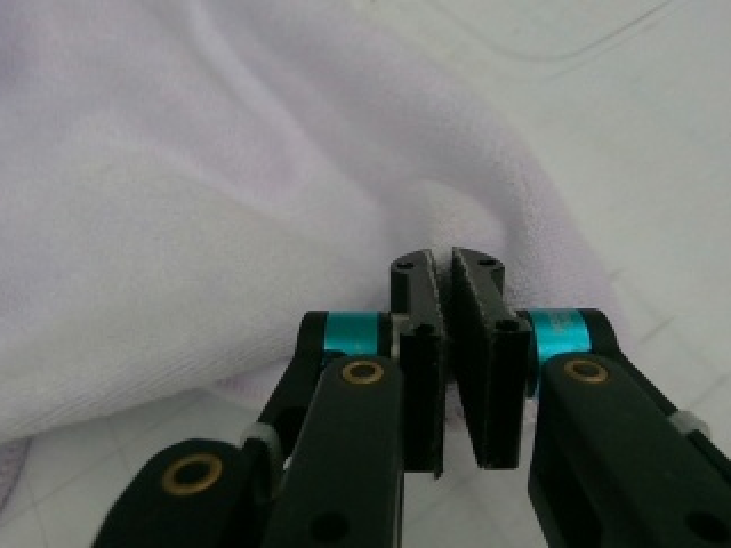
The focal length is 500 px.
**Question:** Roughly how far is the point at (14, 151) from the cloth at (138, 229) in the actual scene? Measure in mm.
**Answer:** about 64mm

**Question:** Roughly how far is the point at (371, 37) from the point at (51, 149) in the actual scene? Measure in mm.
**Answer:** about 122mm

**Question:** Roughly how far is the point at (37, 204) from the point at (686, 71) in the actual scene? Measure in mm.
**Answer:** about 233mm

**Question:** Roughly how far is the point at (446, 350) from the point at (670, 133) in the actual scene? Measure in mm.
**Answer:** about 135mm

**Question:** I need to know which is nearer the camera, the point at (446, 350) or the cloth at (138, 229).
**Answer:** the point at (446, 350)

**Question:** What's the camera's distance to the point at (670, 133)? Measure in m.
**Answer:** about 0.161m

